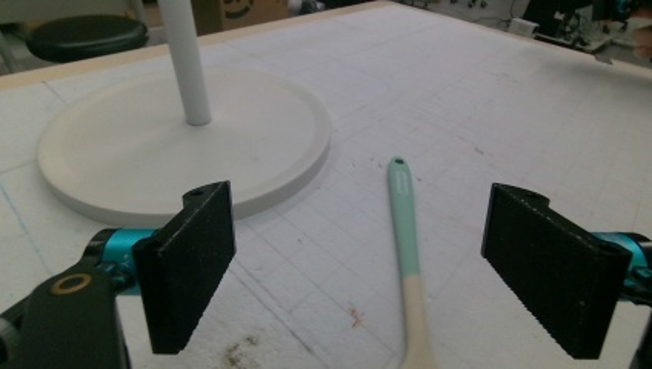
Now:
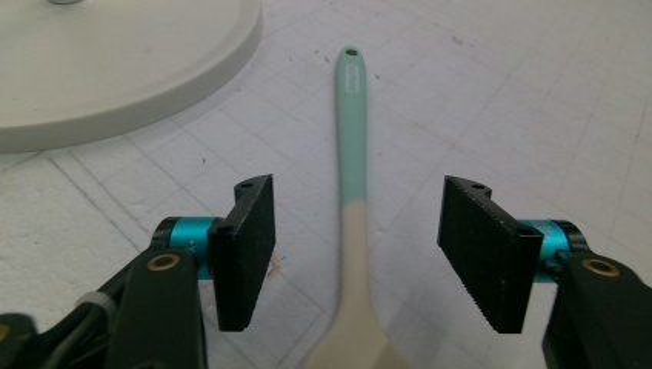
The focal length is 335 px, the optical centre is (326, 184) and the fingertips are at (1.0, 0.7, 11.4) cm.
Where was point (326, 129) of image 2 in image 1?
[385, 220]
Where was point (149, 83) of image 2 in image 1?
[261, 184]
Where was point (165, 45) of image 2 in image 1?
[268, 155]
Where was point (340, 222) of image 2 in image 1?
[402, 290]
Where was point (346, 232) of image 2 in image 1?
[407, 297]
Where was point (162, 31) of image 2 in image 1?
[264, 144]
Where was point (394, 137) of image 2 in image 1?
[435, 227]
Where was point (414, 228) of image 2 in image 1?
[456, 297]
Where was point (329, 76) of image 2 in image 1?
[383, 178]
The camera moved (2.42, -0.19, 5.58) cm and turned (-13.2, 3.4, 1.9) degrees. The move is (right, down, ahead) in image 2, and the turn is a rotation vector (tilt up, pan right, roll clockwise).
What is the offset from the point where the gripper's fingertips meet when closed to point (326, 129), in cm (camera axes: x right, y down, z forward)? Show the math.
Match in image 1: (385, 220)
Lens distortion: small
Without the rotation = (385, 220) rotated by (13.2, -3.4, -1.9) degrees = (365, 141)
Disparity in x = 365 - 326 = 39 px
Pixels from centre = 365 - 326 = 39 px
Depth = (focal length * move right - pixels from centre * move ahead) / disparity = (335 * 2.42 - 39 * 5.58) / 39 = (810.7 - 217.62) / 39 = 593.08 / 39 = 15.2 cm
Right of the camera = (x - centre x) * depth / focal length = (326 - 326) * 15.2 / 335 = 0.0 cm
Down from the camera = (y - centre y) * depth / focal length = (129 - 184) * 15.2 / 335 = -2.5 cm
Offset = (right, down, depth) - fingertips = (0.0, -2.5, 15.2) - (1.0, 0.7, 11.4) = (-1.0, -3.2, 3.8) cm
Would the fingertips close on that exact spot? no
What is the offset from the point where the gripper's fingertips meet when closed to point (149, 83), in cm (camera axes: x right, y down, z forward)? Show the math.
Match in image 1: (261, 184)
Lens distortion: small
Without the rotation = (261, 184) rotated by (13.2, -3.4, -1.9) degrees = (237, 107)
Disparity in x = 237 - 149 = 88 px
Pixels from centre = 237 - 326 = -89 px
Depth = (focal length * move right - pixels from centre * move ahead) / disparity = (335 * 2.42 - (-89) * 5.58) / 88 = (810.7 - (-496.62)) / 88 = 1307.32 / 88 = 14.9 cm
Right of the camera = (x - centre x) * depth / focal length = (149 - 326) * 14.9 / 335 = -7.9 cm
Down from the camera = (y - centre y) * depth / focal length = (83 - 184) * 14.9 / 335 = -4.5 cm
Offset = (right, down, depth) - fingertips = (-7.9, -4.5, 14.9) - (1.0, 0.7, 11.4) = (-8.9, -5.2, 3.5) cm
Would the fingertips close on that exact spot? no
